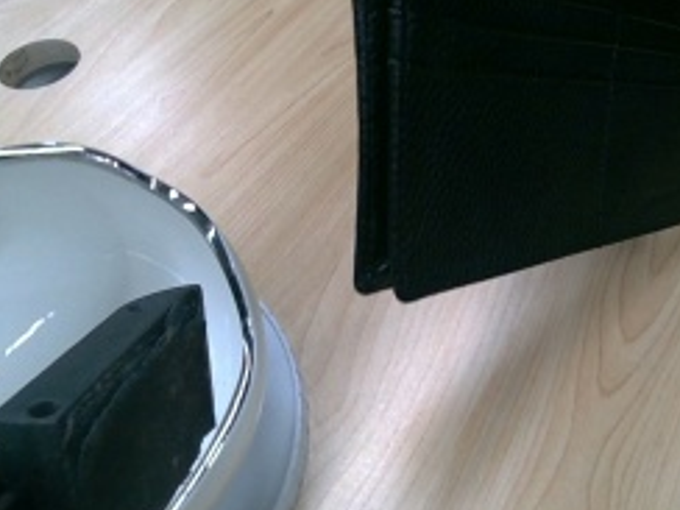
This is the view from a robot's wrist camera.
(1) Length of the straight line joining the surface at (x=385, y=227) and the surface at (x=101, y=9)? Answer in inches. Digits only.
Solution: 14.5
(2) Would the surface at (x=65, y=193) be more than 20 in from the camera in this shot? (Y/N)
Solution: N.
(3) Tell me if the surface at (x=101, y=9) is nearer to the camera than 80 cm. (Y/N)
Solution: Y.
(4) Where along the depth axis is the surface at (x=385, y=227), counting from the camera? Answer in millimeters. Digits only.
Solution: 142
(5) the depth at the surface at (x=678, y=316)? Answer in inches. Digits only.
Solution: 9.8
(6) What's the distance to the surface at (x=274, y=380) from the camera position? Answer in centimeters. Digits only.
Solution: 23.7
